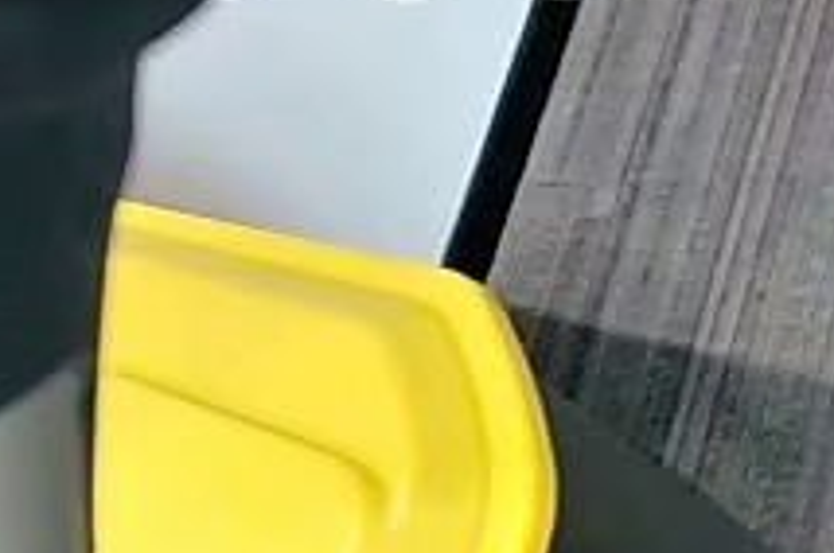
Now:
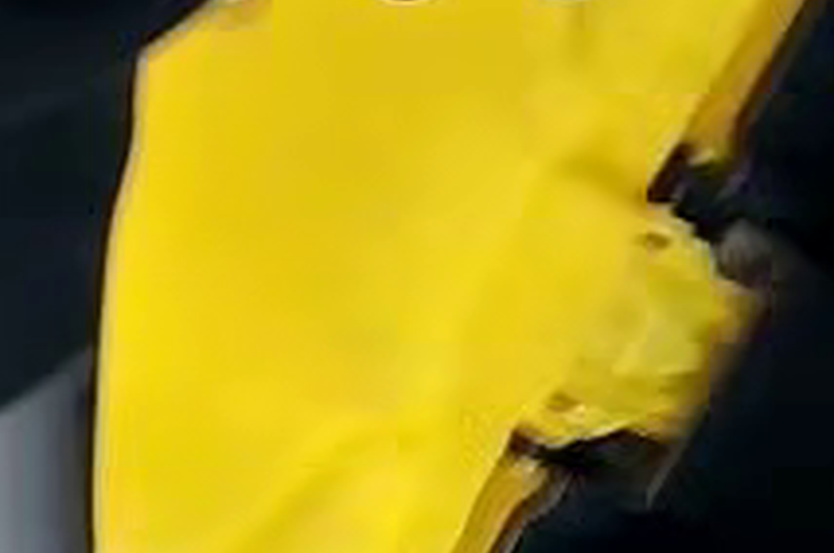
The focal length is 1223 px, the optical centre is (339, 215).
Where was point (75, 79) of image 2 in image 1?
on the gripper
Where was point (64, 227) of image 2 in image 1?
on the gripper
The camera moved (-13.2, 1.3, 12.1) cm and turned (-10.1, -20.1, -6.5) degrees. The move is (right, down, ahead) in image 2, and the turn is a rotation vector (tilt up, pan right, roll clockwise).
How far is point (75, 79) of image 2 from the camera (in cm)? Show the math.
In image 1: it moves with the camera, so can't triangulate
Depth by eye: about 5.7 cm
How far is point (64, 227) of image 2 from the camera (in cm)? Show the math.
In image 1: it moves with the camera, so can't triangulate
Depth by eye: about 6.2 cm
